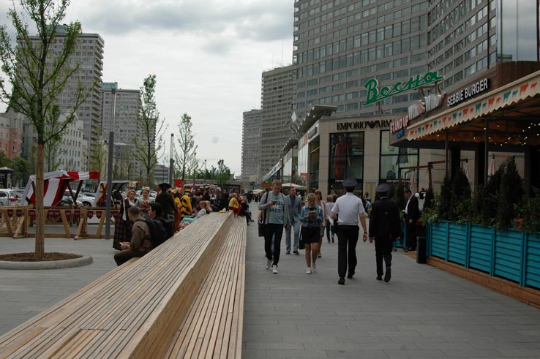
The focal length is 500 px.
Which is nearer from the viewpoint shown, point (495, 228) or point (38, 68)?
point (495, 228)

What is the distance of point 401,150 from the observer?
141 feet

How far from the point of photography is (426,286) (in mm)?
8759

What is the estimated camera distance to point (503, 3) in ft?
54.9

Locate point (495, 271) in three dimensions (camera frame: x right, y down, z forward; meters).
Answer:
(3.79, 1.55, 8.44)

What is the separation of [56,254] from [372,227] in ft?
21.2

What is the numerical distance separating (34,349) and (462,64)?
79461 mm

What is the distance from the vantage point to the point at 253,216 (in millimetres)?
37332

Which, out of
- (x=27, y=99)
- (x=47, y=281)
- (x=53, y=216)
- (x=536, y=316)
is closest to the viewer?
(x=536, y=316)

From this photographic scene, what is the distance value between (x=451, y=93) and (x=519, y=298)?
33.5 feet

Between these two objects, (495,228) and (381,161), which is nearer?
(495,228)

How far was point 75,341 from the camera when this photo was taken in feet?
9.57

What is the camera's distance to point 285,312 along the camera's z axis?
21.7 feet

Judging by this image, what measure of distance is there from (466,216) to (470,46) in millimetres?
68841

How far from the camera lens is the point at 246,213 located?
2636cm

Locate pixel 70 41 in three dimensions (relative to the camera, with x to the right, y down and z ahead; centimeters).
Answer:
(-420, -291, 1046)

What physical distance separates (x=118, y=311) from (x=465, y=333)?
4010 mm

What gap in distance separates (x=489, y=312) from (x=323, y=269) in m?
4.36

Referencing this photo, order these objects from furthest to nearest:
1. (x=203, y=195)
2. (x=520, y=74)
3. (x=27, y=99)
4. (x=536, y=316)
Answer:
(x=203, y=195), (x=520, y=74), (x=27, y=99), (x=536, y=316)

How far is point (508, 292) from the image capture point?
25.8 ft

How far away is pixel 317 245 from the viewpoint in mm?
10317

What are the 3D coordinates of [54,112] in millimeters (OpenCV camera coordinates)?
(-4920, -1537, 11334)

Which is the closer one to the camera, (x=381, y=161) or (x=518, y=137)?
(x=518, y=137)
